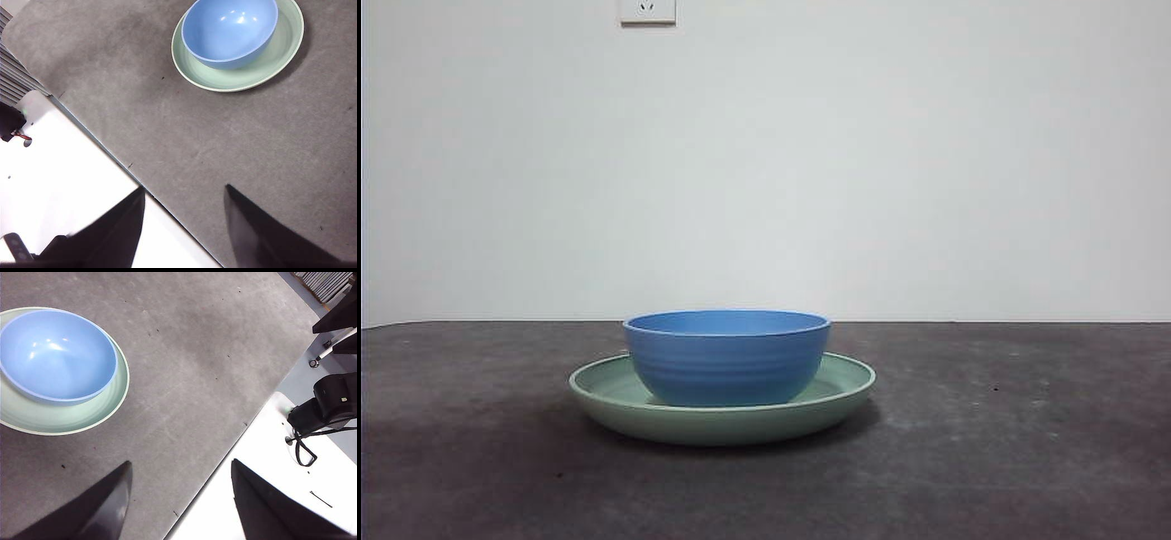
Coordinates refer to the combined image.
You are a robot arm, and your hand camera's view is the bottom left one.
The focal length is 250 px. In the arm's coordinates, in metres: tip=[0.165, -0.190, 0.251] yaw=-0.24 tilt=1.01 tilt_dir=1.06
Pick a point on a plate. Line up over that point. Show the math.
Plate: pixel (84, 415)
Spot straight below the gripper: (107, 532)
Gap right in the image ≈ -0.057 m
Gap up in the image ≈ 0.134 m
Image right, in the arm's axes = (cos(yaw), sin(yaw)) = (cos(-0.24), sin(-0.24)) = (0.971, -0.238)
Image up, in the arm's axes = (-sin(yaw), cos(yaw)) = (0.238, 0.971)
Move = gap right × image right + gap up × image up = -0.057 × (0.971, -0.238) + 0.134 × (0.238, 0.971) = (-0.023, 0.144) m
New position = tip + move = (0.165, -0.190) + (-0.023, 0.144) = (0.142, -0.046) m
Length of the move = √((-0.023)² + 0.144²) = 0.146 m
Lined up before moving (within 0.02 m)? 0.146 ≥ 0.02, so no
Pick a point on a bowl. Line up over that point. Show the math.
Bowl: pixel (55, 356)
Spot straight below the gripper: (107, 532)
Gap right in the image ≈ -0.112 m
Gap up in the image ≈ 0.213 m
Image right, in the arm's axes = (cos(yaw), sin(yaw)) = (cos(-0.24), sin(-0.24)) = (0.971, -0.238)
Image up, in the arm's axes = (-sin(yaw), cos(yaw)) = (0.238, 0.971)
Move = gap right × image right + gap up × image up = -0.112 × (0.971, -0.238) + 0.213 × (0.238, 0.971) = (-0.058, 0.233) m
New position = tip + move = (0.165, -0.190) + (-0.058, 0.233) = (0.107, 0.043) m
Length of the move = √((-0.058)² + 0.233²) = 0.240 m
Lined up before moving (within 0.02 m)? 0.240 ≥ 0.02, so no
